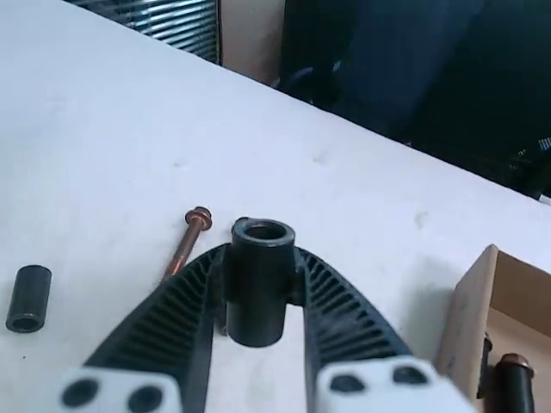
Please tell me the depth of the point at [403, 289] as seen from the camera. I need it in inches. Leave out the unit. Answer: 11.8
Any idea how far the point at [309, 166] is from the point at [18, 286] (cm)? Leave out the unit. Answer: 27.0
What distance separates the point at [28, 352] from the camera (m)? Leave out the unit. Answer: 0.212
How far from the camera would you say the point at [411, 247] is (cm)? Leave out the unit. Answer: 34.0
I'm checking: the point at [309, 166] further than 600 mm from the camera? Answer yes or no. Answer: No
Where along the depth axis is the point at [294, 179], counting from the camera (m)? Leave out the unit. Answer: 0.383
